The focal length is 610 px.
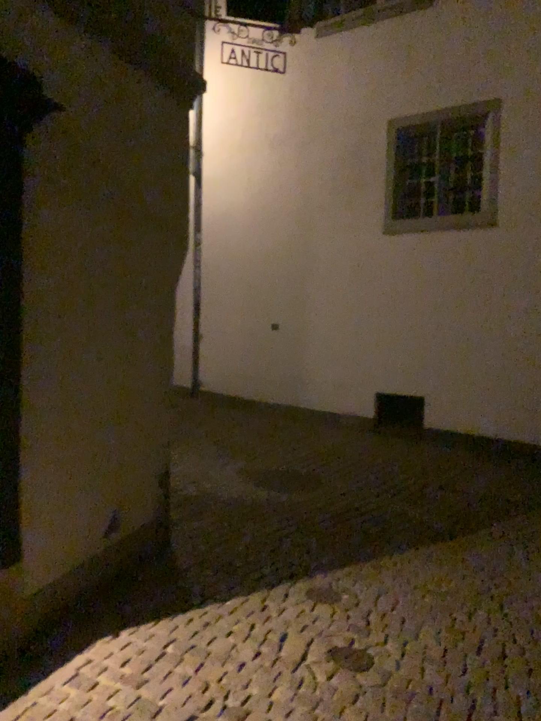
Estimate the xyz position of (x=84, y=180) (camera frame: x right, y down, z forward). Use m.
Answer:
(-0.89, -0.83, 2.93)

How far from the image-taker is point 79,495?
9.82ft

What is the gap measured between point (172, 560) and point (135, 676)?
3.68 feet

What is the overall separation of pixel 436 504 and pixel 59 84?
3.88m

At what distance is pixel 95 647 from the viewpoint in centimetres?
262

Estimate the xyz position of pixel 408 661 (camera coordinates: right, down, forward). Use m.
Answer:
(0.61, 1.37, 2.68)

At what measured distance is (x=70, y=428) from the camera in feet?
9.56

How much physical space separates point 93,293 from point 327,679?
206cm

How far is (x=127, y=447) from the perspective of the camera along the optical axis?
341 centimetres

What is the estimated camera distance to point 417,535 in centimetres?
418

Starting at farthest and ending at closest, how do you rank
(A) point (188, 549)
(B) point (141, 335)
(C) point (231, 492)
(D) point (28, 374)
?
(C) point (231, 492), (A) point (188, 549), (B) point (141, 335), (D) point (28, 374)

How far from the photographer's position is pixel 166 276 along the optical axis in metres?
3.65

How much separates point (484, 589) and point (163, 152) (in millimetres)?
3110

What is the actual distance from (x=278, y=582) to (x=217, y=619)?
0.52 meters

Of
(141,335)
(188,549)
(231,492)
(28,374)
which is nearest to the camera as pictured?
(28,374)

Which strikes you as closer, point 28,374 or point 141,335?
point 28,374

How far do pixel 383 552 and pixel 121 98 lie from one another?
3078 millimetres

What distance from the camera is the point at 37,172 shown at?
264cm

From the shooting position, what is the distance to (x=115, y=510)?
3.31 metres

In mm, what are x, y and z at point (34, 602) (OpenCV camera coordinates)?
(-1054, 1120, 2717)

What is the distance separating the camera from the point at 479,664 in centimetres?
270

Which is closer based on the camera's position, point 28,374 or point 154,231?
point 28,374
